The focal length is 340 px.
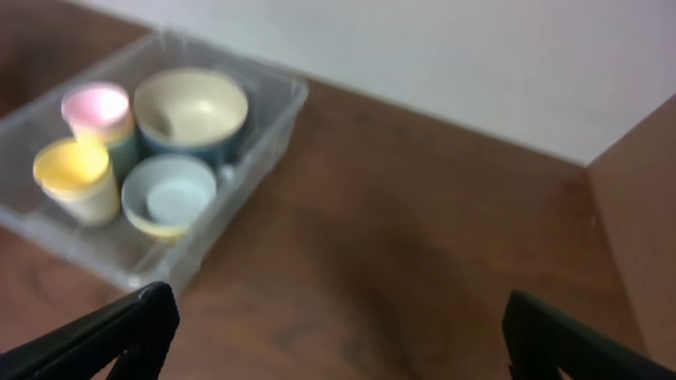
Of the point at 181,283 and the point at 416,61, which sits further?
the point at 416,61

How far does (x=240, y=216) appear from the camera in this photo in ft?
1.788

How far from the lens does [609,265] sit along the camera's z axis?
0.638m

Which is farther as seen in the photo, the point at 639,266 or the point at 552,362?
the point at 639,266

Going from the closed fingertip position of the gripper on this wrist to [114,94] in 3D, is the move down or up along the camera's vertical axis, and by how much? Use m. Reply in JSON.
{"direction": "up", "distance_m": 0.166}

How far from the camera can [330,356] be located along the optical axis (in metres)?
0.449

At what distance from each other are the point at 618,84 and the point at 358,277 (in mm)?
624

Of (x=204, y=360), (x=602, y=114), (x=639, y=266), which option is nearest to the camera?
(x=204, y=360)

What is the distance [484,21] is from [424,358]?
58.4cm

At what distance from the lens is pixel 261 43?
76.4 centimetres

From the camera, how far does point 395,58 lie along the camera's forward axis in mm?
718

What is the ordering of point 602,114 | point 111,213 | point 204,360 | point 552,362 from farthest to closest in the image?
point 602,114 → point 111,213 → point 204,360 → point 552,362

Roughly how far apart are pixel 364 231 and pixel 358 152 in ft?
0.591

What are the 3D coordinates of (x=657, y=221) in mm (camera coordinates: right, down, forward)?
(566, 57, 596)

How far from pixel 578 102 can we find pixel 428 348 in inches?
23.12

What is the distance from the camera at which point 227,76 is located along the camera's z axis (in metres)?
0.605

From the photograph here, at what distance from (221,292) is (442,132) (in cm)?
56.7

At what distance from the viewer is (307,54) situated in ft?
2.487

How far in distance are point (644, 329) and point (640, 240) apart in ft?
0.513

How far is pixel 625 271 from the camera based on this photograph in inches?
24.48

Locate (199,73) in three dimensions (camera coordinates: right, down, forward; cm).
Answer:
(-23.1, -19.6, 58.1)

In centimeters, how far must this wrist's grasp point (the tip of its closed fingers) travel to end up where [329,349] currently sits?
40.1

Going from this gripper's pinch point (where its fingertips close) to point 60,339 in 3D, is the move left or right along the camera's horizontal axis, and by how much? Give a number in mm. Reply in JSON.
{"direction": "left", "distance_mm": 54}

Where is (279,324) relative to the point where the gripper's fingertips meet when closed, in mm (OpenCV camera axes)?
(-75, 149, 366)

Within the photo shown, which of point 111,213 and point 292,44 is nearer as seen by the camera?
point 111,213

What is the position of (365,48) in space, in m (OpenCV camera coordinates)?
(0.065, -0.294, 0.715)

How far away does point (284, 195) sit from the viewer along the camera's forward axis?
0.588m
